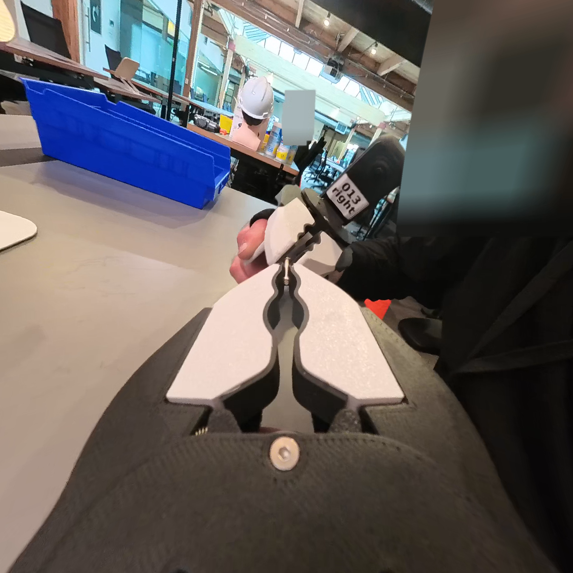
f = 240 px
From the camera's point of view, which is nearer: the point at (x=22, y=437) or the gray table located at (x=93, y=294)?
That would be the point at (x=22, y=437).
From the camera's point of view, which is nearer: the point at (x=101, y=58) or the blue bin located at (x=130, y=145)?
That would be the blue bin located at (x=130, y=145).
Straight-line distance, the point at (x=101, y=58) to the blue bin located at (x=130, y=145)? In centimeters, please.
About 705.2cm.
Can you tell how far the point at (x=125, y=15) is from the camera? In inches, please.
The camera is 195.7in from the point at (x=125, y=15).
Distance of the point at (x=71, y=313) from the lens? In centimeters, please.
I'd say 19.7cm.
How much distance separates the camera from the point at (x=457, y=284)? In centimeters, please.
The depth is 35.0cm.
